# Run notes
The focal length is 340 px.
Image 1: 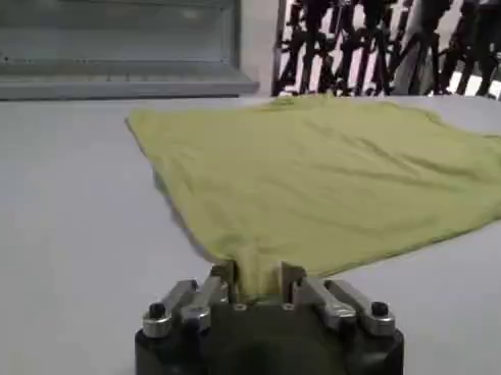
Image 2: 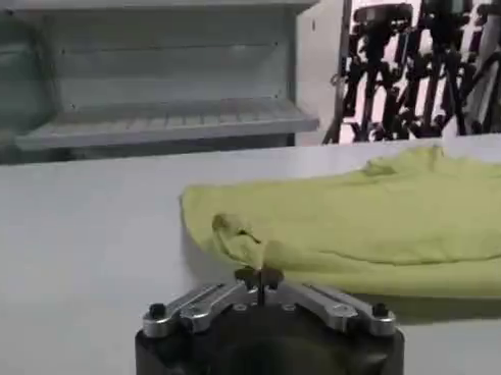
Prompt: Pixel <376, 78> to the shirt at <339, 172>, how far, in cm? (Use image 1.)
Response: 133.0 centimetres

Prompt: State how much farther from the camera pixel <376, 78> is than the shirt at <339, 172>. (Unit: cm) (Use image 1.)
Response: 115.0 centimetres

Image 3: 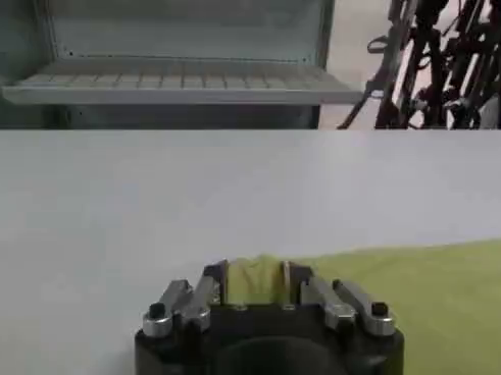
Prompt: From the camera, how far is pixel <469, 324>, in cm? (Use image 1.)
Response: 20.5 centimetres

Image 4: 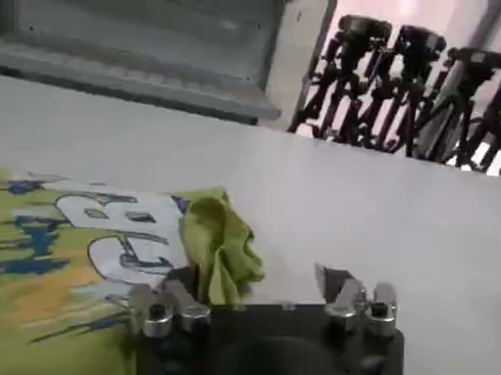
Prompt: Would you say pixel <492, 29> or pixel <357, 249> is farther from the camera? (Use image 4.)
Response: pixel <492, 29>

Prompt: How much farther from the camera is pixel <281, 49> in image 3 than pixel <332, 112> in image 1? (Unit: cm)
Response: 57.8 centimetres

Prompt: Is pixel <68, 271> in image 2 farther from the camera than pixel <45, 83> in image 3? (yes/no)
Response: no

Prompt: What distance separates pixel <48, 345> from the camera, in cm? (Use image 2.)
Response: 22.0 centimetres

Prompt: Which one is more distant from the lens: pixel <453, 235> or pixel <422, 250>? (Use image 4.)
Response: pixel <453, 235>

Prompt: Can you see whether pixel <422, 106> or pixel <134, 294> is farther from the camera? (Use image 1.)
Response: pixel <422, 106>

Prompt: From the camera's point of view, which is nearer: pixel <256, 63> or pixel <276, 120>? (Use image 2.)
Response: pixel <276, 120>

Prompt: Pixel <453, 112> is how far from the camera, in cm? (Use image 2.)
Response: 138.8 centimetres

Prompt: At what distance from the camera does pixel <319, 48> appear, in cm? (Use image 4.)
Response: 91.6 centimetres

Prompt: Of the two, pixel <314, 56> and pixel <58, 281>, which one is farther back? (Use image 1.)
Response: pixel <314, 56>

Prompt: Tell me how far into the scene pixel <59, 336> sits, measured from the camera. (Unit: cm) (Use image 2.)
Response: 22.7 centimetres

